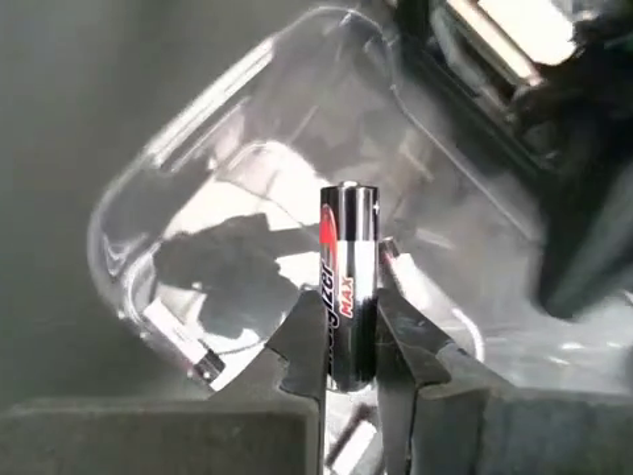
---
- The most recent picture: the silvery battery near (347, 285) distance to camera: 10.3 centimetres.
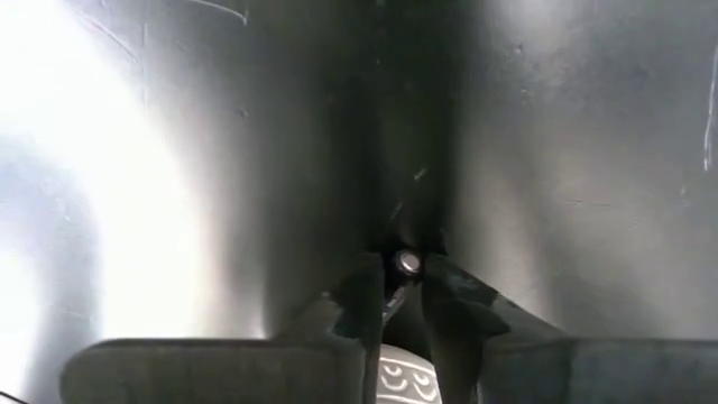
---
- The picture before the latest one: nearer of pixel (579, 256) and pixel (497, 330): Pixel (579, 256).
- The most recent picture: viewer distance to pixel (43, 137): 9.2 centimetres.
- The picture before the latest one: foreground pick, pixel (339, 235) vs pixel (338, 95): Pixel (339, 235).
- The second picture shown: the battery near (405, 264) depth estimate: 9.8 centimetres.
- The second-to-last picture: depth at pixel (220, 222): 25.6 centimetres.
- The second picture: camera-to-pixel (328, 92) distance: 7.9 centimetres.
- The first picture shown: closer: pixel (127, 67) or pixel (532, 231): Pixel (127, 67).
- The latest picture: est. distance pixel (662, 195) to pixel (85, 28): 13.4 centimetres.
